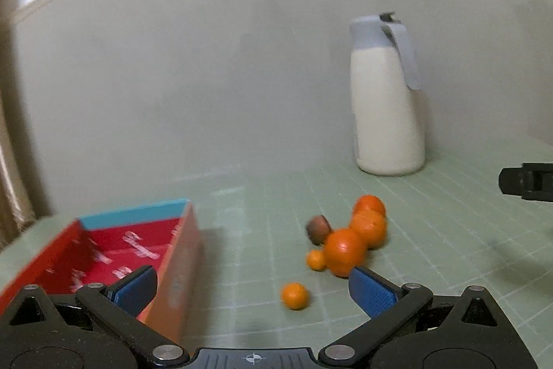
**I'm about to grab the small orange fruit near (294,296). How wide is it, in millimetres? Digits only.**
23

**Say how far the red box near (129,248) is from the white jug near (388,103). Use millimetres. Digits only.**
428

